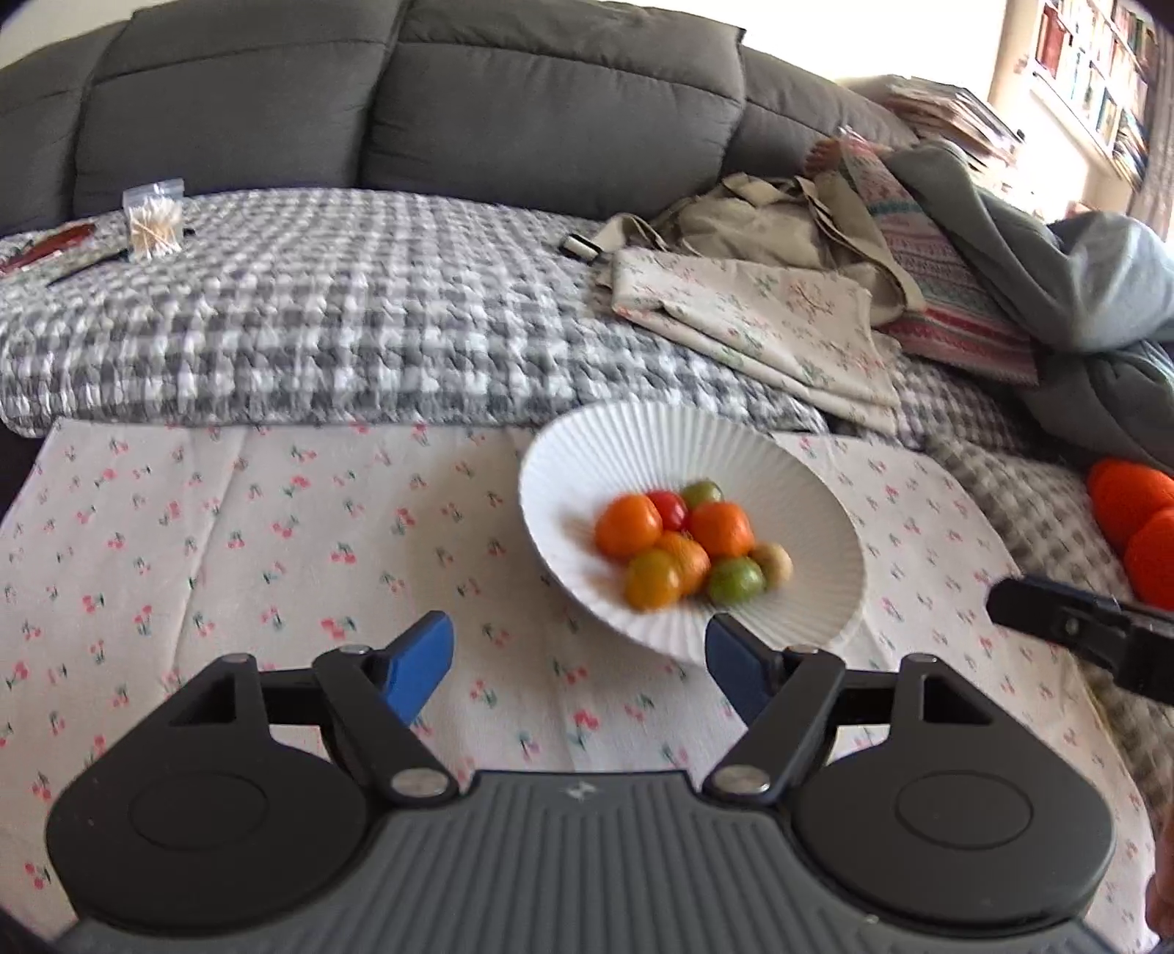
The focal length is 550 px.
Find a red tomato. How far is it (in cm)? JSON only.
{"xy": [670, 505], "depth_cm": 31.5}
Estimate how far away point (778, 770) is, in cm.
6.2
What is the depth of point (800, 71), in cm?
78.2
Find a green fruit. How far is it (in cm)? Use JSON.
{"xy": [735, 581], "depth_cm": 28.5}
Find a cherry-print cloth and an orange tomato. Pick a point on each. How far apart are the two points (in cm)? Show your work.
Cherry-print cloth: at (152, 551), depth ≈ 24.7 cm
Orange tomato: at (629, 525), depth ≈ 28.7 cm
Offset in the image plane ≈ 27.6 cm
Depth offset = 28.7 − 24.7 = 4.0 cm
Straight-line distance = √(offset in the image plane² + depth offset²) = √(27.6² + 4.0²) = 27.9 cm
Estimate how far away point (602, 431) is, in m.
0.361
